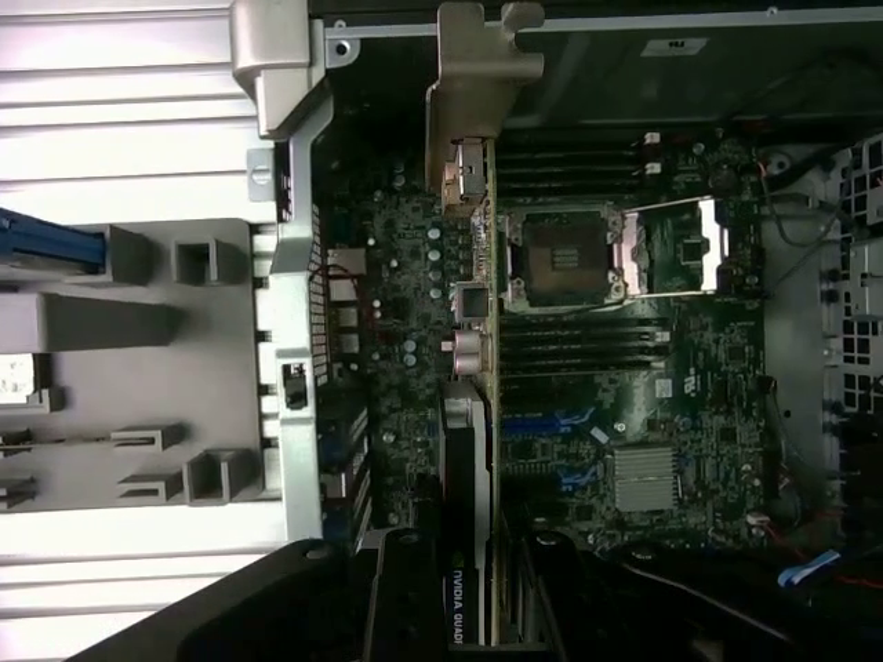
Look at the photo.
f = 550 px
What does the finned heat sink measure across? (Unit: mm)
43
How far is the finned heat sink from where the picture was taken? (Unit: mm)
384
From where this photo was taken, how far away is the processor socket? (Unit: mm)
382
